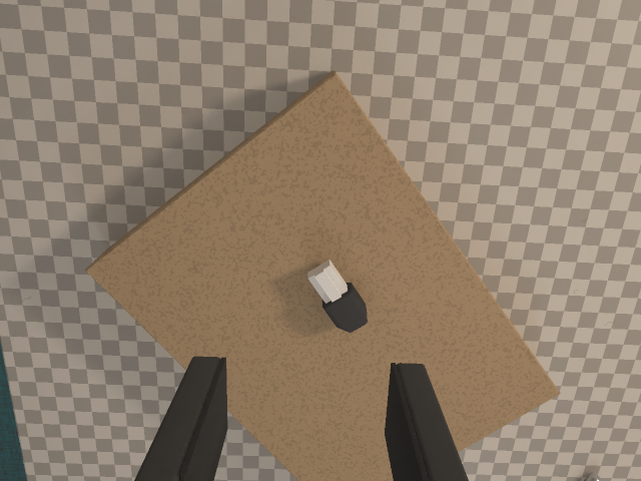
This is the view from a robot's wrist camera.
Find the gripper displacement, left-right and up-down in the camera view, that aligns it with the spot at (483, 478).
Pointing the fingers straight at the spot at (483, 478) calls for a shift of 106 mm right and 149 mm down.
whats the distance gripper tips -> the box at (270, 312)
From the fingertips, the distance to the box comes to 93 mm.
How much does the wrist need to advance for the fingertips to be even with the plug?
The remaining forward travel before the fingers are even with the plug is 78 mm.
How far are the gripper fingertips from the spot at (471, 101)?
The spot at (471, 101) is located 158 mm from the end effector's fingertips.
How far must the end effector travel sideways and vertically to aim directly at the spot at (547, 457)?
Getting the TCP in line with the spot at (547, 457) takes 144 mm right and 133 mm down.
